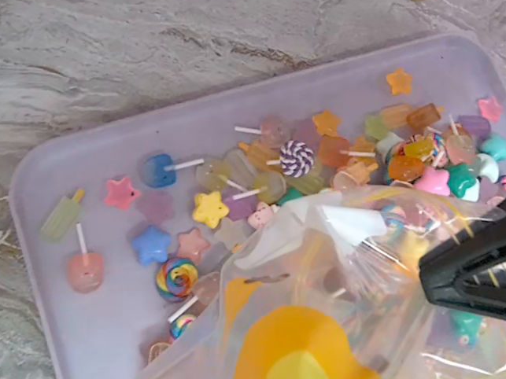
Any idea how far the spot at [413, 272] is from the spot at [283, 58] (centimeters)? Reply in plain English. The distance of the spot at [413, 272] from the spot at [283, 58] is about 24.5 cm.
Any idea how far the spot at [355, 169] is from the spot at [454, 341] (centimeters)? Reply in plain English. The distance of the spot at [355, 169] from the spot at [454, 341] is about 17.8 cm.
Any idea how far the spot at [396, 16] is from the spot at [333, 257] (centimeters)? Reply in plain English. The distance of the spot at [396, 16] from the spot at [333, 257] is about 31.3 cm.
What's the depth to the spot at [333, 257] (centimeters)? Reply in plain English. The spot at [333, 257] is at a depth of 19.6 cm.
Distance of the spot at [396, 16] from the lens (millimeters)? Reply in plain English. From the lens, the spot at [396, 16] is about 446 mm away.
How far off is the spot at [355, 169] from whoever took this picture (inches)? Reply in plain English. Measured from the camera, the spot at [355, 169] is 14.6 in away.
